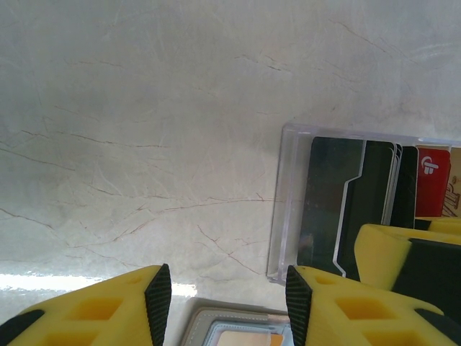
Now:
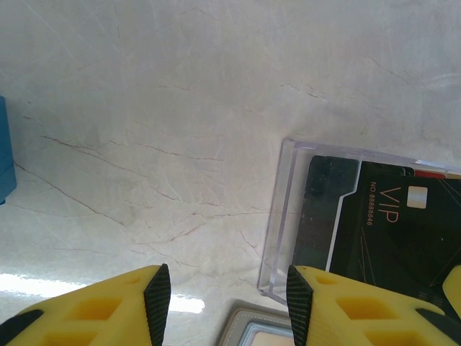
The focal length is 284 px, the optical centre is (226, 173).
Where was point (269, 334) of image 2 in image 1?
[237, 331]
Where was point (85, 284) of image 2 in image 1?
[9, 298]
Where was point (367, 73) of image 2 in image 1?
[338, 40]
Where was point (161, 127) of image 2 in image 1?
[88, 111]
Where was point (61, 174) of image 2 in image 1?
out of view
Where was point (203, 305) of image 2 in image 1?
hidden
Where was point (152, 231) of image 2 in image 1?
[89, 231]
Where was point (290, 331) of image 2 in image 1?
[261, 326]
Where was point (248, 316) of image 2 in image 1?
[212, 315]
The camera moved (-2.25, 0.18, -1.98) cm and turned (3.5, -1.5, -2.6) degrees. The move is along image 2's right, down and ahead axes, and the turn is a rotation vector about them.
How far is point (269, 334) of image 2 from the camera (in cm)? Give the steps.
In image 1: (237, 331)
Lens distortion: small
Without the rotation = (237, 331) rotated by (-3.5, 1.5, 2.6) degrees = (237, 355)
Shift in x = 237 - 269 = -32 px
Pixels from centre = 237 - 226 = 11 px
Depth = (focal length * move right - pixels from centre * move ahead) / shift = (284 * (-2.25) - 11 * (-1.98)) / (-32) = (-639 - (-21.78)) / (-32) = -617.22 / (-32) = 19.3 cm
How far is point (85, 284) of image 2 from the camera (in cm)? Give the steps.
In image 1: (9, 298)
Lens distortion: small
Without the rotation = (9, 298) rotated by (-3.5, 1.5, 2.6) degrees = (9, 307)
Shift in x = 9 - 85 = -76 px
Pixels from centre = 9 - 226 = -217 px
Depth = (focal length * move right - pixels from centre * move ahead) / shift = (284 * (-2.25) - (-217) * (-1.98)) / (-76) = (-639 - 429.66) / (-76) = -1068.66 / (-76) = 14.1 cm
